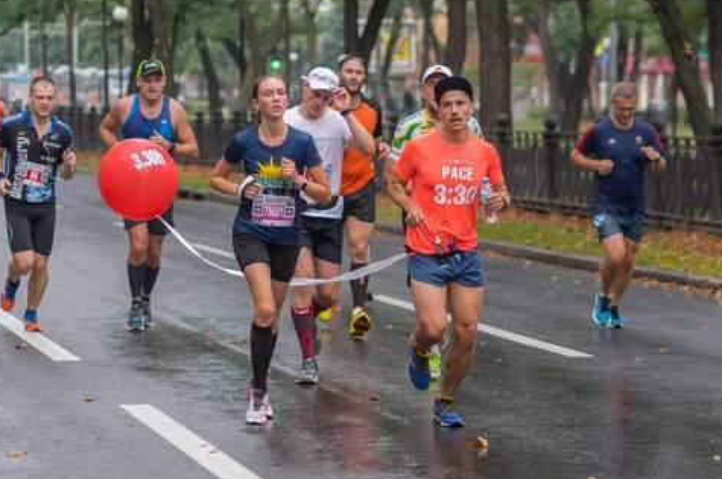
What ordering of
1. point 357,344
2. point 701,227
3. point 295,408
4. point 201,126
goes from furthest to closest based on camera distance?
point 201,126 → point 701,227 → point 357,344 → point 295,408

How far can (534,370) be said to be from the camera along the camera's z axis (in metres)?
11.8

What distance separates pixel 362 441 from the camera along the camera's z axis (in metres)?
9.01

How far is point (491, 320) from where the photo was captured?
47.9 ft

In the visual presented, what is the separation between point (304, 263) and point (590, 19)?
3971 cm

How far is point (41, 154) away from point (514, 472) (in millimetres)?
5672

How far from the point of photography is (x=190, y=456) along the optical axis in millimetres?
8518

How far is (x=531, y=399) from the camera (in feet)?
34.6

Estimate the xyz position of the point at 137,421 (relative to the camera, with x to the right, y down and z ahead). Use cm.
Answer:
(-120, 98, 946)

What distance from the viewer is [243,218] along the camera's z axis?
9650 millimetres

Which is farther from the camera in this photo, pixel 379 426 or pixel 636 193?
pixel 636 193

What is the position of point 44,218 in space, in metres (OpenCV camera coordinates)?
(-2.33, -0.16, 12.97)

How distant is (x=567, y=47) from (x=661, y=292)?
59.6 m

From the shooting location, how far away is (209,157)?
3950cm

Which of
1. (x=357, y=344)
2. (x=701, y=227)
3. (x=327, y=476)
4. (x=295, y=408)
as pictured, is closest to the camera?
(x=327, y=476)

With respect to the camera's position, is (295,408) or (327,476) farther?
(295,408)

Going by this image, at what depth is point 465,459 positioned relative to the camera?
8.59 metres

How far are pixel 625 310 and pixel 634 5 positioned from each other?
3878 centimetres

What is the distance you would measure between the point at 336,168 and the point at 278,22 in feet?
139

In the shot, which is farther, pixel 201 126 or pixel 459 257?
pixel 201 126

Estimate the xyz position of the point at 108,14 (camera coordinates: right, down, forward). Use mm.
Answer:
(-10825, -9652, 75367)

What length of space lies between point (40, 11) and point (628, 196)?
4600 cm

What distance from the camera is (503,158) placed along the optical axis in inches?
1048
